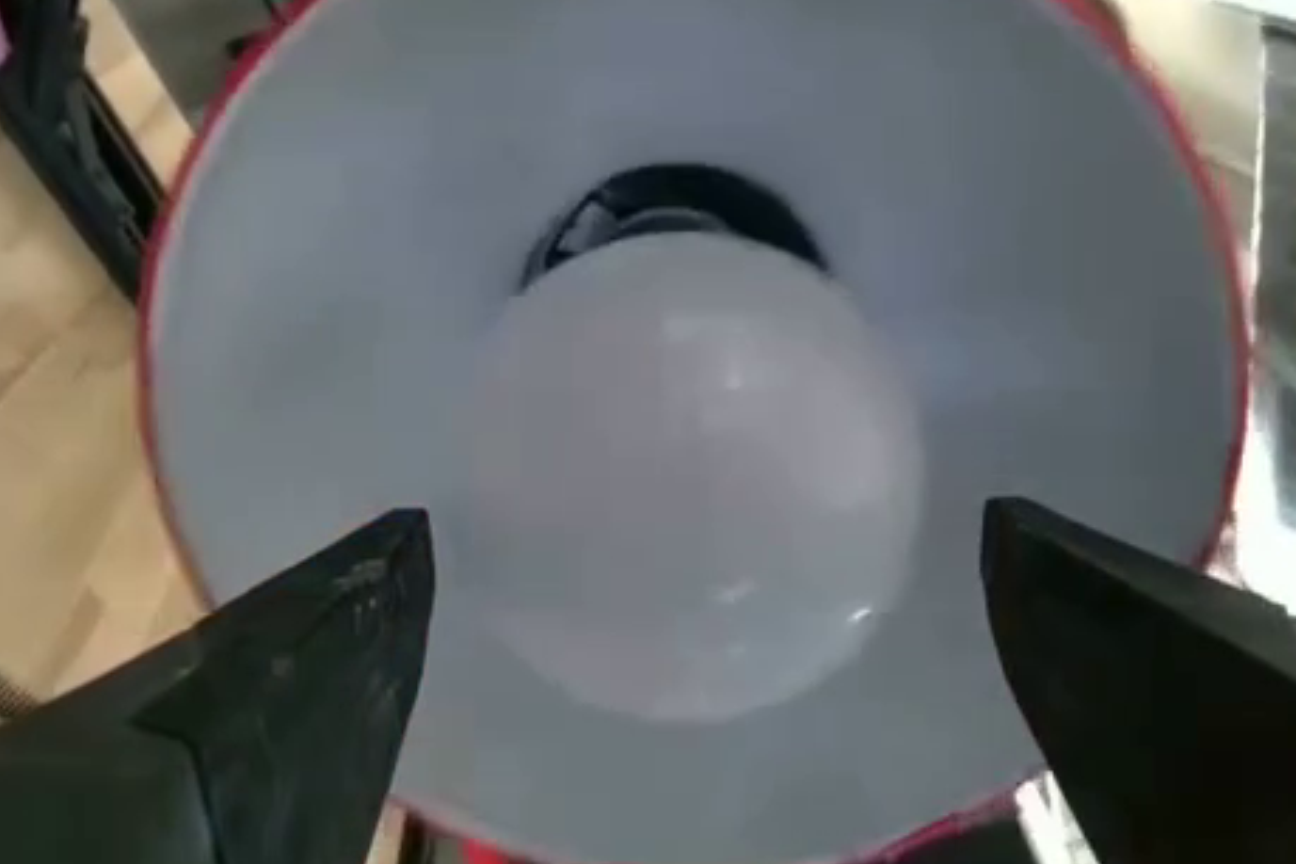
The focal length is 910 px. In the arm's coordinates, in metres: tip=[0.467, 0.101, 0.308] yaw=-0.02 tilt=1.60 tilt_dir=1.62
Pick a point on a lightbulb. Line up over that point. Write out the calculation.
Lightbulb: at (679, 501)
Spot straight below the gripper: left of the image
Error right in the image: about 0.004 m
Error up in the image: about 0.029 m
Image right, in the arm's axes = (cos(yaw), sin(yaw)) = (cos(-0.02), sin(-0.02)) = (1.000, -0.020)
Image up, in the arm's axes = (-sin(yaw), cos(yaw)) = (0.020, 1.000)
Move = error right * image right + error up * image up = 0.004 * (1.000, -0.020) + 0.029 * (0.020, 1.000) = (0.005, 0.029) m
Goal = tip + move = (0.467, 0.101) + (0.005, 0.029) = (0.472, 0.130) m
Distance to move = sqrt(0.005^2 + 0.029^2) = 0.029 m
Lined up to begin with (within 0.02 m)? 0.029 >= 0.02, so no
